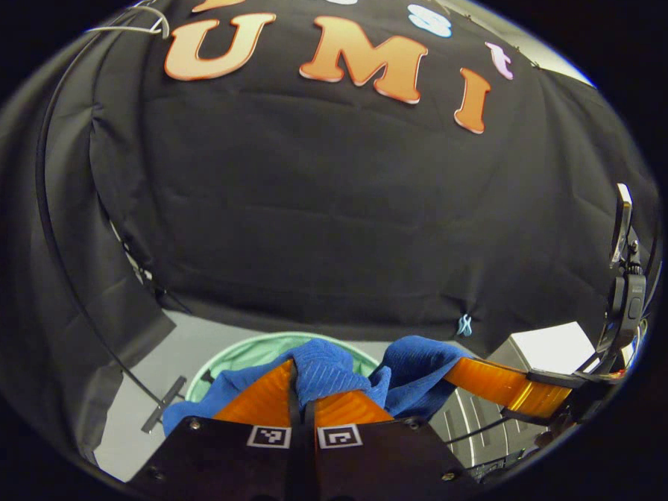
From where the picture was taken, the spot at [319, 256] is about 810 mm away.
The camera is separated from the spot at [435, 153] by 635 mm.
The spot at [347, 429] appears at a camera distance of 64 mm.
